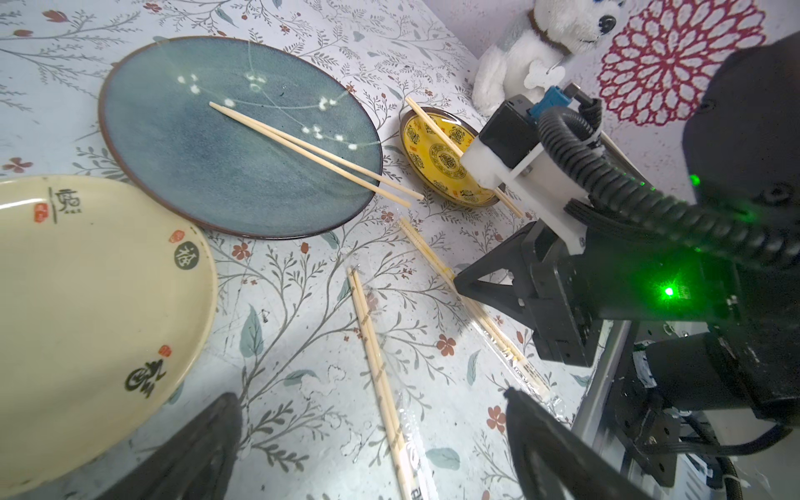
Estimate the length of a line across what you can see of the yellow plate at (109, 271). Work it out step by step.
Actual size ≈ 13.6 cm
Opposite edges: (108, 180), (108, 447)
Apparent size = 447 − 180 = 267 px
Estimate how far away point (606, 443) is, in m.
0.25
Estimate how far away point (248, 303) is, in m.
0.18
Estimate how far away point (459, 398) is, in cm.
20.9
